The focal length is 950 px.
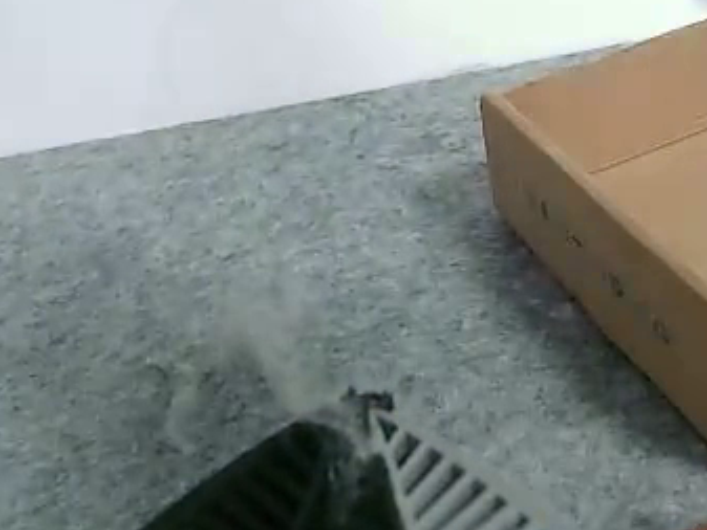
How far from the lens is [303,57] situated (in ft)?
1.490

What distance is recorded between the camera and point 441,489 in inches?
4.14

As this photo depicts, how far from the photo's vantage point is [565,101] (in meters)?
0.339

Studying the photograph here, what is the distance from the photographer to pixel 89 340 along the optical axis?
34.8cm

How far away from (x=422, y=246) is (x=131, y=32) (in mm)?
189

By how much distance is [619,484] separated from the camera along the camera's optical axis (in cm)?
24.7

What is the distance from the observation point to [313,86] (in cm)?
46.3

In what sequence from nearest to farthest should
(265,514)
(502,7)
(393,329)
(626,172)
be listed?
(265,514), (393,329), (626,172), (502,7)

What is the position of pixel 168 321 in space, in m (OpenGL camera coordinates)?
(-0.066, -0.020, -0.346)

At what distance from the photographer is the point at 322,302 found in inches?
13.24

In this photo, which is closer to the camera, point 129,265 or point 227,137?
point 129,265

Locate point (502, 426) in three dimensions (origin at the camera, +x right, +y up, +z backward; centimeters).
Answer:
(4.3, -4.7, -27.2)

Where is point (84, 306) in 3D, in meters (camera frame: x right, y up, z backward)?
(-0.101, -0.016, -0.365)

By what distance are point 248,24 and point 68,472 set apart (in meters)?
0.233

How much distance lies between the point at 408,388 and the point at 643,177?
132mm

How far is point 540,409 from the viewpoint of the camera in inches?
10.77

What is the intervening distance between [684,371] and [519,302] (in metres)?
0.076

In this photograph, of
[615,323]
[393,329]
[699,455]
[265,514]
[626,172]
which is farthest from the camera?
[626,172]

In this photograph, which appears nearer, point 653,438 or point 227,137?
point 653,438

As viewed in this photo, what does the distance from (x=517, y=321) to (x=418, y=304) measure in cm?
3.6

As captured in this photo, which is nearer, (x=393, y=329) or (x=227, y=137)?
(x=393, y=329)

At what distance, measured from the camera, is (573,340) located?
11.56 inches

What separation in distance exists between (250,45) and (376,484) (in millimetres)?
367
